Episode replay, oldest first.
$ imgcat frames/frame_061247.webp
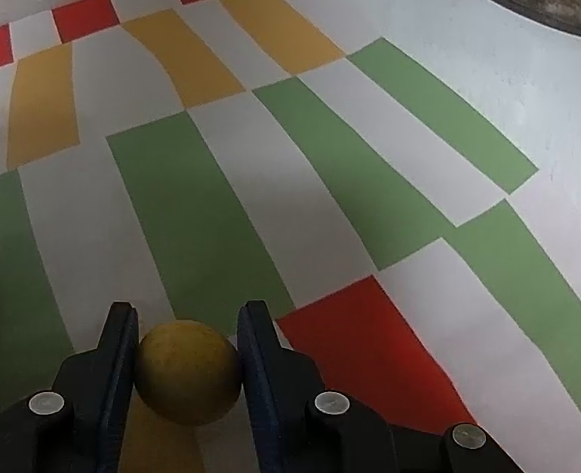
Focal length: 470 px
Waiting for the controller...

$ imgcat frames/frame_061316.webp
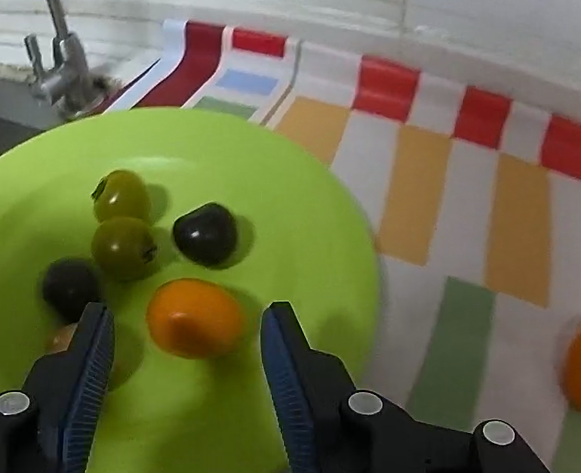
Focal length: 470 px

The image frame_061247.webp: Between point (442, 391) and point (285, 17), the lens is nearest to point (442, 391).
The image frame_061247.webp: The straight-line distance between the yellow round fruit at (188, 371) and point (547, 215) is 15.4 centimetres.
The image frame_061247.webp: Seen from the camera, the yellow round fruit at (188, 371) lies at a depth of 9.9 centimetres.
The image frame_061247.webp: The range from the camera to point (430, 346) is 14.4 centimetres.
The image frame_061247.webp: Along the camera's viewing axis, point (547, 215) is 17.3 centimetres out.
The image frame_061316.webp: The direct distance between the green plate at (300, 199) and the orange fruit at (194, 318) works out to 8.5 centimetres.
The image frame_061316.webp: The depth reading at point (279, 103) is 30.0 centimetres.
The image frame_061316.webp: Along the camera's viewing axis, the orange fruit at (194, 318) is 15.8 centimetres out.
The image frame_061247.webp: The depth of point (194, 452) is 12.1 centimetres.
